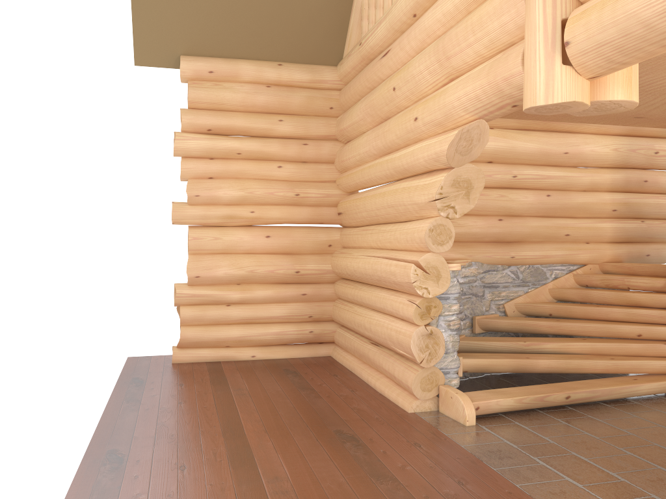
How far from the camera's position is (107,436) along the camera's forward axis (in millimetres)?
5115

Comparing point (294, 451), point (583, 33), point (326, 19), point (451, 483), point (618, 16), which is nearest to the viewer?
point (618, 16)

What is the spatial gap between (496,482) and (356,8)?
6.50 m

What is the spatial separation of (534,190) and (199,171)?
182 inches

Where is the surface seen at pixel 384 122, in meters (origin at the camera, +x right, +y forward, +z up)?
(0.61, 6.84, 1.51)

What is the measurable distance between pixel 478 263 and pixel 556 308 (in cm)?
113

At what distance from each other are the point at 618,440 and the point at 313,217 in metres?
5.11

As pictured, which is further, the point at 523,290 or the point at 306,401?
the point at 523,290

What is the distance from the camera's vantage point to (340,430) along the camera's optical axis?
5.29 meters

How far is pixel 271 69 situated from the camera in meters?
8.40

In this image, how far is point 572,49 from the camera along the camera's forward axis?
11.4 feet

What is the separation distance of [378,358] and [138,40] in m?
5.38

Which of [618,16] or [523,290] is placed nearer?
[618,16]

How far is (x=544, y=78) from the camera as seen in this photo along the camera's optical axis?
3621 millimetres

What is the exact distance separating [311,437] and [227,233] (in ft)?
13.3

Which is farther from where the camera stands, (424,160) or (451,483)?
(424,160)

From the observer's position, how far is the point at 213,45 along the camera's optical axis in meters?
8.17

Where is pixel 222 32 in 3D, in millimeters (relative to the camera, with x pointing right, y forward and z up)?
(-1553, 8079, 3047)

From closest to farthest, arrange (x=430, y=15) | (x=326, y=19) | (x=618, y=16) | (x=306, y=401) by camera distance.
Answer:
(x=618, y=16), (x=430, y=15), (x=306, y=401), (x=326, y=19)

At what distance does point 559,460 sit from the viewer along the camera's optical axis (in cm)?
456

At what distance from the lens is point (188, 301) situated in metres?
8.27

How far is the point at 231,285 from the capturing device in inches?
332

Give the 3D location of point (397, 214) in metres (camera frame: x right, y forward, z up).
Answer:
(0.73, 6.55, 0.40)
